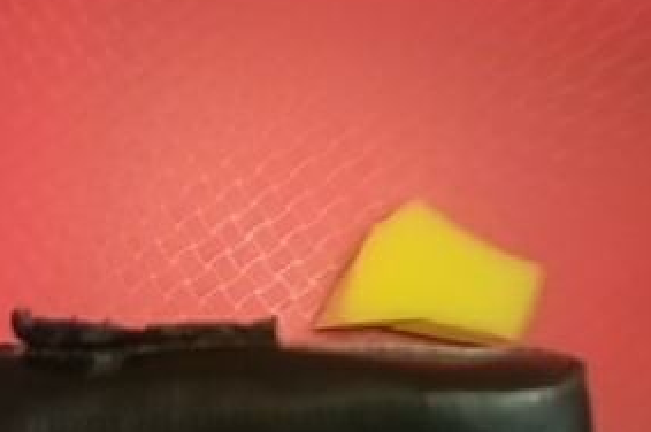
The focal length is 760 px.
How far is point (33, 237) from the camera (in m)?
0.252
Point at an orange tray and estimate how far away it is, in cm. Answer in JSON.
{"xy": [132, 54], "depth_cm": 25.8}
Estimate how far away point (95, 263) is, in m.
0.253
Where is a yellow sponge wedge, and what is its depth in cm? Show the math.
Location: (429, 274)
Edge pixels: (424, 335), (437, 209)
Span in pixels = √((437 − 424)² + (335 − 209)²) = 127 px
Real span ≈ 3.9 cm
Depth = focal length × real span / span in pixels = 760 × 3.9 / 127 = 23.3 cm
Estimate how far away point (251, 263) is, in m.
0.255
